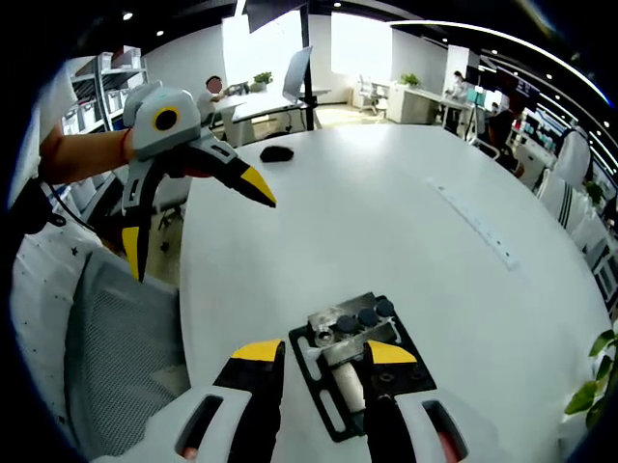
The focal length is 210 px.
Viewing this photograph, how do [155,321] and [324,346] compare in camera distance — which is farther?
[155,321]

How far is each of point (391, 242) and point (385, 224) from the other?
0.044 m

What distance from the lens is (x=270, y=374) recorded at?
0.071m

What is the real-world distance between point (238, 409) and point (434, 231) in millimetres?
395

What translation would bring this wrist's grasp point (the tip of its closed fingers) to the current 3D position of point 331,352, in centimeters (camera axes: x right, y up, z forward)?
(0.9, -4.3, 5.9)

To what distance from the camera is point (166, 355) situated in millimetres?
196

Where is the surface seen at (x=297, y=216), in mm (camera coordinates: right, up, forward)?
(-39, 56, 377)

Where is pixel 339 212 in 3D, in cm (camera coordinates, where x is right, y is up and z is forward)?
(3.8, 6.4, 38.1)

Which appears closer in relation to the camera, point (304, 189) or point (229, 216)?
point (229, 216)

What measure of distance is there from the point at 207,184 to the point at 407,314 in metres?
0.543

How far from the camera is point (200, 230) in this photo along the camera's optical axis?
36.3cm

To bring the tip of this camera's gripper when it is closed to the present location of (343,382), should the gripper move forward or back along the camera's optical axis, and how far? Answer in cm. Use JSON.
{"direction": "forward", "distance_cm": 5.2}

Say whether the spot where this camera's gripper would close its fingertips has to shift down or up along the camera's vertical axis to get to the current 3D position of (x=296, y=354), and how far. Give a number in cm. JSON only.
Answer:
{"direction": "down", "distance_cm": 6.6}

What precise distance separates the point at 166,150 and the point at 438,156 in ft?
2.434

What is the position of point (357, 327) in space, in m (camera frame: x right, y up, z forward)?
(0.040, -0.084, 0.198)

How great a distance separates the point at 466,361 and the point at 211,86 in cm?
406.4

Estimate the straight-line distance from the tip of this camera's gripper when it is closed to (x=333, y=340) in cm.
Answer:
7.3

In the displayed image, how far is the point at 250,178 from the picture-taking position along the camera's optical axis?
19.0 cm

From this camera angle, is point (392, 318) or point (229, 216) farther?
point (229, 216)

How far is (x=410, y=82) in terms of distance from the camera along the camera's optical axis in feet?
9.261

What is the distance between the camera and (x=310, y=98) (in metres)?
0.722

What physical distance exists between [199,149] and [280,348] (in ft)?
0.632

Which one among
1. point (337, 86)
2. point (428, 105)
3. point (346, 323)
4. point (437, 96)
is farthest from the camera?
point (337, 86)

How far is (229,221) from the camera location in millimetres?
376

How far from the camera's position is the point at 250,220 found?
374 mm

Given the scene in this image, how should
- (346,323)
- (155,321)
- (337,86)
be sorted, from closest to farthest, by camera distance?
(346,323) → (155,321) → (337,86)

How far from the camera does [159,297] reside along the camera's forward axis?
239mm
